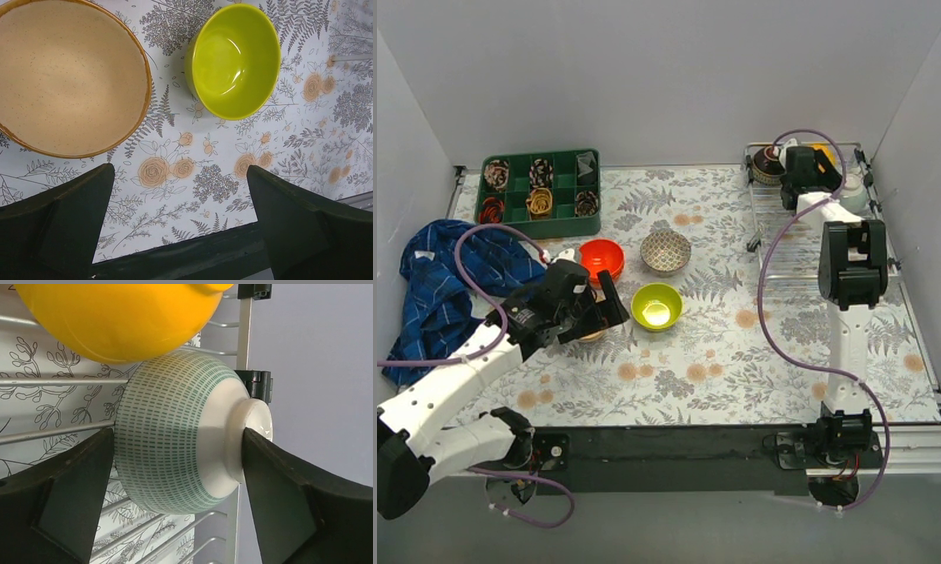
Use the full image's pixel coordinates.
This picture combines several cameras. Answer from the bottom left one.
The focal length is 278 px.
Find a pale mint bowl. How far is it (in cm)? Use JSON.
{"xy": [178, 437], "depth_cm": 13.6}
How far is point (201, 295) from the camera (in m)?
0.109
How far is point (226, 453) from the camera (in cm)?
14.2
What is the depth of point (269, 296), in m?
0.212
